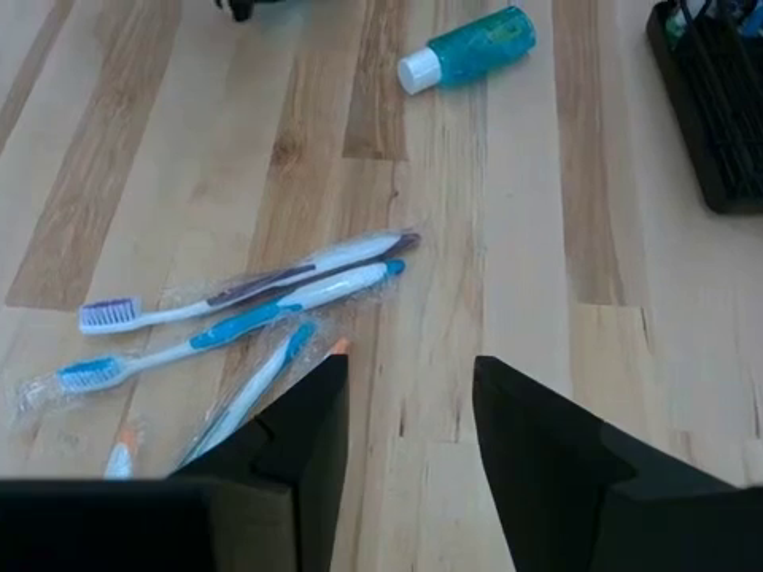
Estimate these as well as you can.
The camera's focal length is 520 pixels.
which direction does the toothbrush at column 96, row 374 need to be dragged to reach the bottle at column 491, row 42, right or left?
right

In the camera frame, which vertical direction should the end effector take to move toward the toothbrush at column 96, row 374: up or down?
down

